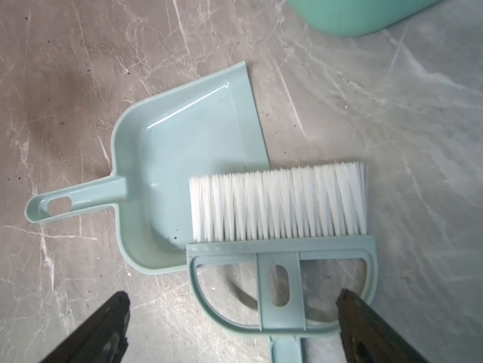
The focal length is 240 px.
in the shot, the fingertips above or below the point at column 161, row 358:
Above.
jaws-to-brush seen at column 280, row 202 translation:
31 millimeters right, 5 millimeters up, 59 millimeters forward.
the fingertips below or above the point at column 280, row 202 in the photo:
Below.
